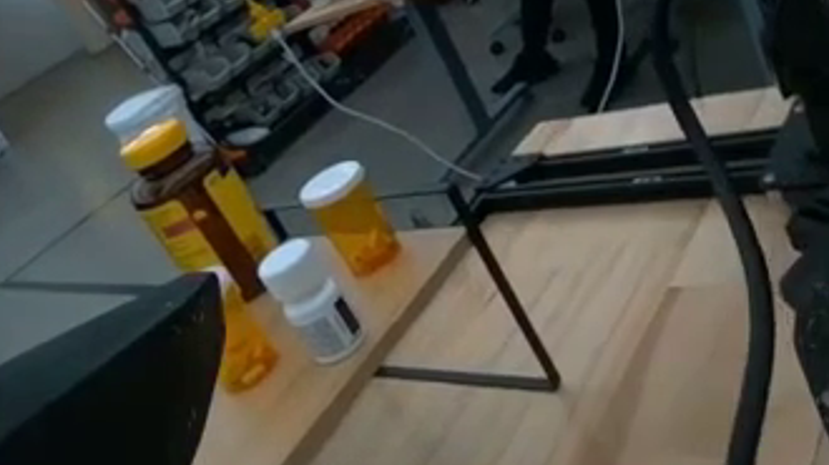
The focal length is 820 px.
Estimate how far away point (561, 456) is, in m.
0.536
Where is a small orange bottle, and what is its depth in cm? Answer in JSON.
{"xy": [249, 360], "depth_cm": 49.2}
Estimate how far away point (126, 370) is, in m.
0.079
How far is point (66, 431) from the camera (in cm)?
6.9
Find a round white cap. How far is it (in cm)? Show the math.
Position in the image: (337, 179)
Edges: (300, 200), (363, 169)
Size in pixels = sqrt((363 - 300)^2 + (200 - 169)^2) = 70 px
Actual size: about 4.6 cm
Distance = focal length * actual size / size in pixels = 820 * 4.6 / 70 = 53.9 cm
